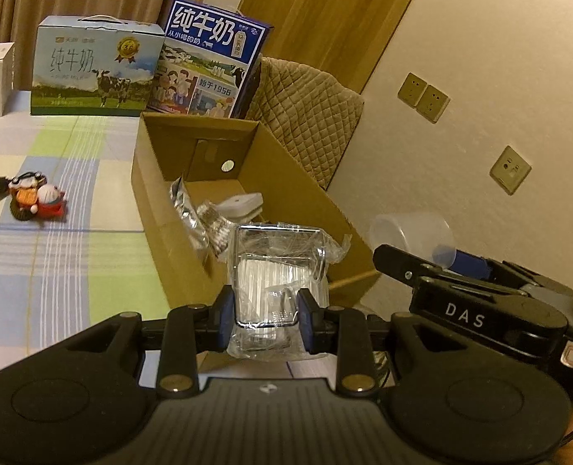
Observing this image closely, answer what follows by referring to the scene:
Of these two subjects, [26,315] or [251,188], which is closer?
[26,315]

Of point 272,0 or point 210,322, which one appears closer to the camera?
point 210,322

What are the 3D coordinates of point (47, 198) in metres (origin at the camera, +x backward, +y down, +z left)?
(-0.315, -0.041, 0.310)

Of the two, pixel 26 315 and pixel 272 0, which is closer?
pixel 26 315

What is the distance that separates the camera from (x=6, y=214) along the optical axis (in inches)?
11.83

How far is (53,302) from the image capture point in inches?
10.62

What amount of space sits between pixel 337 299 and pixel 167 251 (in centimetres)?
18.9

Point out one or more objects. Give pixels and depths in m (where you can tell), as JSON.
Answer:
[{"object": "open cardboard box", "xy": [159, 208], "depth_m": 0.318}, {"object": "cup", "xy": [413, 233]}, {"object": "checked cloth", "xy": [26, 279], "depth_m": 0.267}, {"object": "silver foil pouch", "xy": [196, 221], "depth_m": 0.384}]

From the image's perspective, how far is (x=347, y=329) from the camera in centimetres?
9.0

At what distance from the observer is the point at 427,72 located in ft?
2.419

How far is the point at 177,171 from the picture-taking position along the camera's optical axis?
0.494 meters

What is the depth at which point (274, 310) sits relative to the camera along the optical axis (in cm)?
15.1

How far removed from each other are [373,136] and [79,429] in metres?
1.001

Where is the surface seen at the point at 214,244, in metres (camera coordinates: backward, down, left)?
(-0.424, 0.017, 0.100)

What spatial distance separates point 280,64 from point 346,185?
47.1 centimetres

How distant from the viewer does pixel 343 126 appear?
941 mm

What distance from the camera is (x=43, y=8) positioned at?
778 mm

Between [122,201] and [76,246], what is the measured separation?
0.375ft
